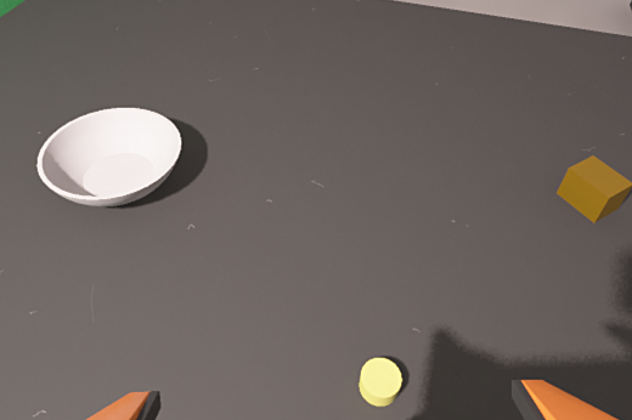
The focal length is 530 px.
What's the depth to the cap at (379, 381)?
That's 29.8 centimetres.
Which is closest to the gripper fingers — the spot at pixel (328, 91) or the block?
The answer is the block.
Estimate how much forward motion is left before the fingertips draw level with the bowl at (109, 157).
I'd say 32.2 centimetres.
